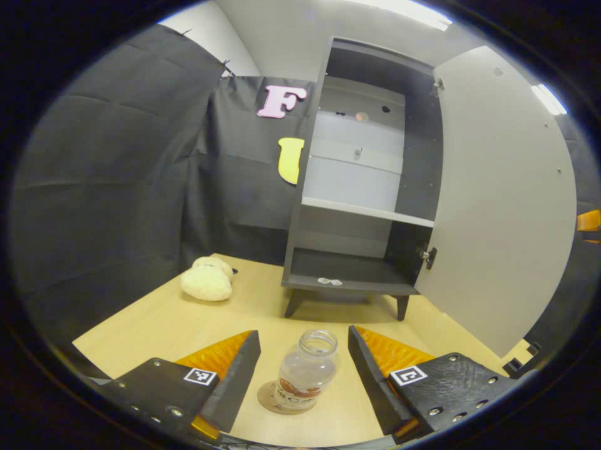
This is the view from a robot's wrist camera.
From the camera, how far is the spot at <275, 122> (mm)? 1057 mm
From the camera, how far is the spot at <287, 327> (mm)? 428 mm
From the camera, how far is the cabinet at <365, 181> (mm)? 669 mm
From the camera, how far is the spot at <151, 313> (mm)? 343 mm
From the camera, how far is the spot at <468, 164> (mm)? 302 mm
From the camera, how far is the spot at <287, 282> (mm)? 419 mm
What's farther from the viewpoint: the spot at <285, 249> or the spot at <433, 352>? the spot at <285, 249>
The cabinet at <365, 181> to the spot at <468, 164>, how far (mm)? 393 mm
